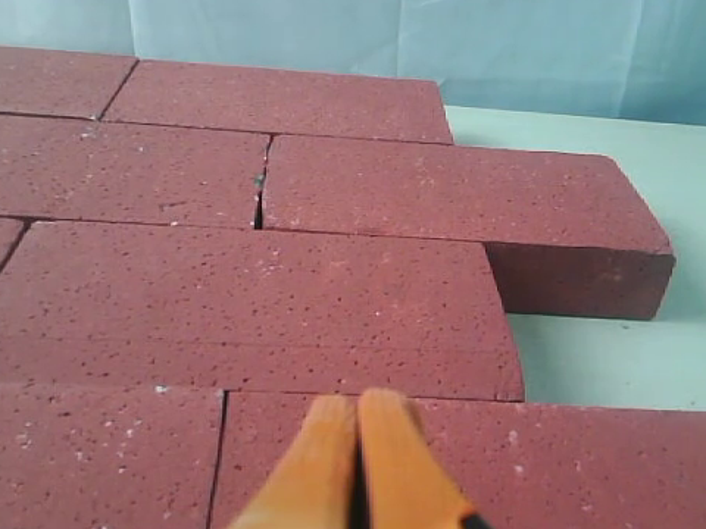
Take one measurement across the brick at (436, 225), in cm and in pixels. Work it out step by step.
True size ≈ 23.0 cm
Edges: (264, 214), (669, 241)
Size in pixels = √((669 − 264)² + (241 − 214)²) = 406 px
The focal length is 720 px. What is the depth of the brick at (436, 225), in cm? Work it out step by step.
Depth = focal length × true size ÷ size in pixels = 720 × 23.0 ÷ 406 = 40.8 cm
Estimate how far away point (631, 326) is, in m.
0.426
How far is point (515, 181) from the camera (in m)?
0.460
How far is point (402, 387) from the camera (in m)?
0.303
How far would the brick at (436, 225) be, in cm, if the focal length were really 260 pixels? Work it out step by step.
Depth = focal length × true size ÷ size in pixels = 260 × 23.0 ÷ 406 = 14.7 cm
